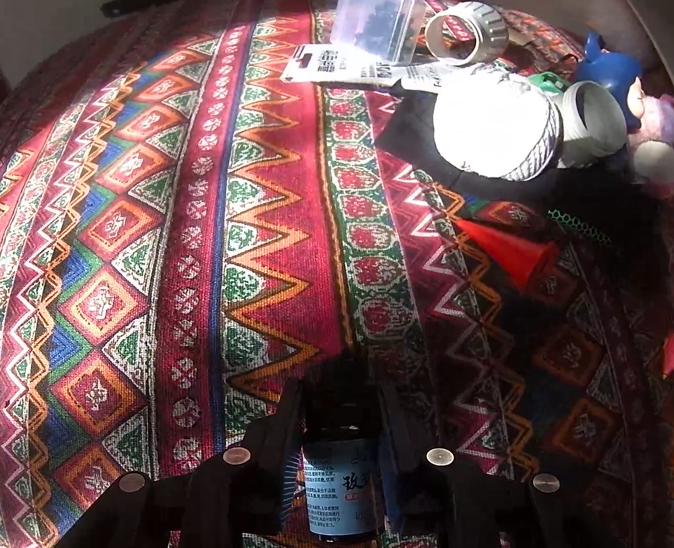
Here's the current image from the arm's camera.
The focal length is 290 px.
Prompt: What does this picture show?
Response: A black gripper holds a small bottle with a blue label above a colourful patterned cloth, with assorted items lying toward the far right.

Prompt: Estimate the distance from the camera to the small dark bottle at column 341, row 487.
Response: 7.7 cm

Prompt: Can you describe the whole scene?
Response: A surface is covered with a cloth of red, green, blue and orange zigzags and diamonds, partly in bright light and partly in shadow. In the foreground, a black gripper holds a bottle with a light blue label. Yarn, pale round containers, a red cone and other small objects are gathered toward the upper right.

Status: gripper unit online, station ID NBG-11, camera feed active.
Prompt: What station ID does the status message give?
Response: NBG-11

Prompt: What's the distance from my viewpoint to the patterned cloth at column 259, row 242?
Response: 13.6 cm

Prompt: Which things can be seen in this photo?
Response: A labelled bottle in a black gripper, a ball of white yarn, a red cone, pale round containers, a clear plastic box, a white printed package, a blue toy-like object and a patterned cloth.

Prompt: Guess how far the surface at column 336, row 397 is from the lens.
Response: 9.3 cm

